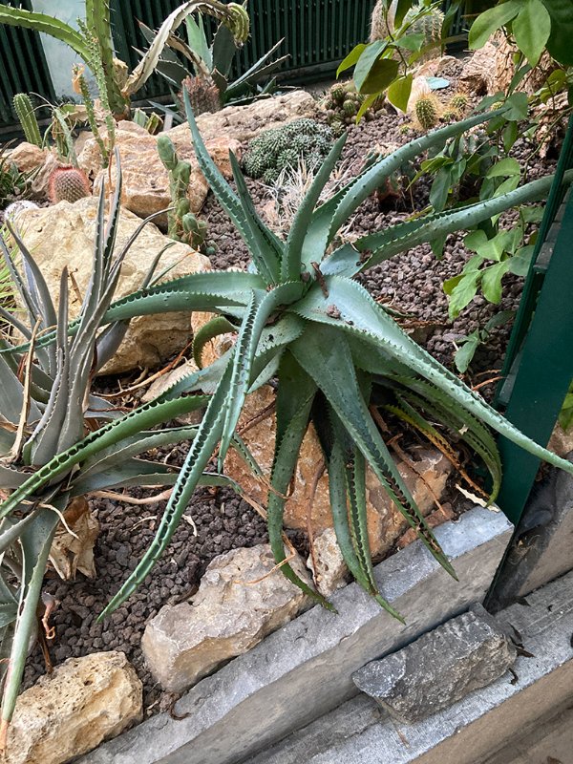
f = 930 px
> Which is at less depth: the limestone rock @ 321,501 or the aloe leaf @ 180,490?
The aloe leaf, I think.
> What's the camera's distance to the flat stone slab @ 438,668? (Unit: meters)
The camera is 1.42 meters from the flat stone slab @ 438,668.
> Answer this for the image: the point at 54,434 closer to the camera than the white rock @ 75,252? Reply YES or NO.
YES.
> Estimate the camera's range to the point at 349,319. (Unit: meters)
Depth: 1.16 meters.
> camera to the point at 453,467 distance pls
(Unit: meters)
I'd estimate 1.39 meters.
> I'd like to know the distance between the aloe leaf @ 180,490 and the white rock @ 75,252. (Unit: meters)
About 0.73 meters, straight-line.
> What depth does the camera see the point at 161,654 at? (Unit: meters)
1.27 meters.
